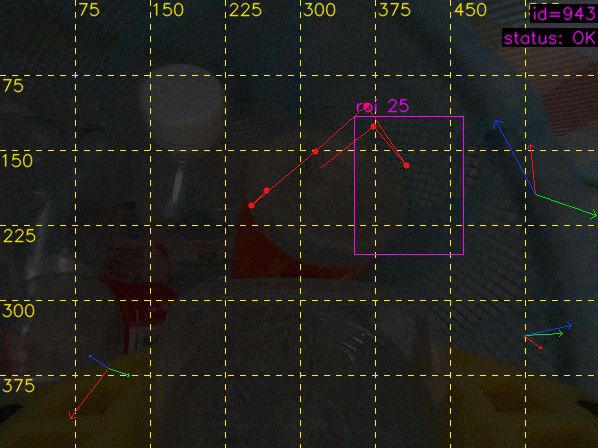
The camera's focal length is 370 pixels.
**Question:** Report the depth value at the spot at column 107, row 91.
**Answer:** Roughly 16.6 centimetres.

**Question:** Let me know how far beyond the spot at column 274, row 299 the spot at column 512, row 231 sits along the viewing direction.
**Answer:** It's 3.0 centimetres deeper.

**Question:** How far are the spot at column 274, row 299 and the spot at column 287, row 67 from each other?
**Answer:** Roughly 10.2 centimetres in a straight line.

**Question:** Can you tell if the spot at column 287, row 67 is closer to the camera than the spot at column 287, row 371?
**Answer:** No.

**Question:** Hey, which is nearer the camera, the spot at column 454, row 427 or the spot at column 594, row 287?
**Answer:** Going with the spot at column 454, row 427.

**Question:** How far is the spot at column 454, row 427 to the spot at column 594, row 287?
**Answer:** approx 6.0 centimetres

